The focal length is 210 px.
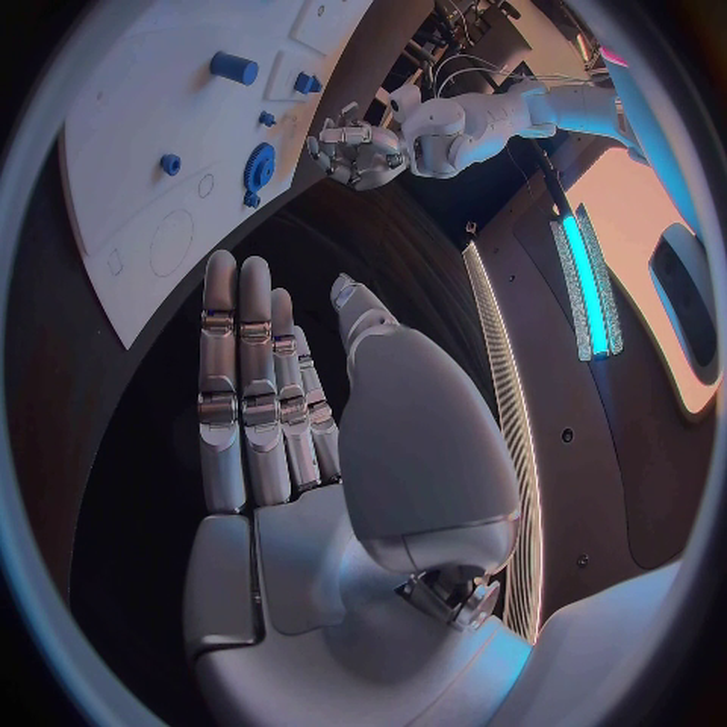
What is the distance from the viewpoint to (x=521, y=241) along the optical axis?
1789 mm

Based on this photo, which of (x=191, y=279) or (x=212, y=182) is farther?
(x=191, y=279)

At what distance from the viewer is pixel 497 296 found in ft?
6.663

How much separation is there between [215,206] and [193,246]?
4.9 cm

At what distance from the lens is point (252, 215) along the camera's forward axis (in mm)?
312

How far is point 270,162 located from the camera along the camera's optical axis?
0.728ft

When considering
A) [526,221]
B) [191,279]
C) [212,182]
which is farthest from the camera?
[526,221]

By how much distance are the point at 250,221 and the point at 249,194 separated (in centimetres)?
9.2

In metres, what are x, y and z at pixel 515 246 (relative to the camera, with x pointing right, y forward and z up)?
(1.922, 1.872, 1.133)

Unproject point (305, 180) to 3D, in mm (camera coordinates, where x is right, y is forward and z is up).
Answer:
(-139, 450, 388)

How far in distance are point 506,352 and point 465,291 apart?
0.750 metres

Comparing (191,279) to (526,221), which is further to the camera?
(526,221)

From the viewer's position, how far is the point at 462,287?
2.112 m

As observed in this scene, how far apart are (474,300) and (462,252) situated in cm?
94.4

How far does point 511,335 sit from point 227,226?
7.623 feet

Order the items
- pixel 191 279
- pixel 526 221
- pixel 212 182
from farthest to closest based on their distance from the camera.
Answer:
1. pixel 526 221
2. pixel 191 279
3. pixel 212 182

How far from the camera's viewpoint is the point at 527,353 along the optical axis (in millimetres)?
1510

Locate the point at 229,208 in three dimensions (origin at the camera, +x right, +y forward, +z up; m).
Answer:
(-0.177, 0.217, 0.171)

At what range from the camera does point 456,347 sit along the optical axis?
1355mm

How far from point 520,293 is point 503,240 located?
0.797 meters

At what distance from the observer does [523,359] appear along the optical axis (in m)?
1.541

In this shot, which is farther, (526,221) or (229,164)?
(526,221)

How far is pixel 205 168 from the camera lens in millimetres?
137
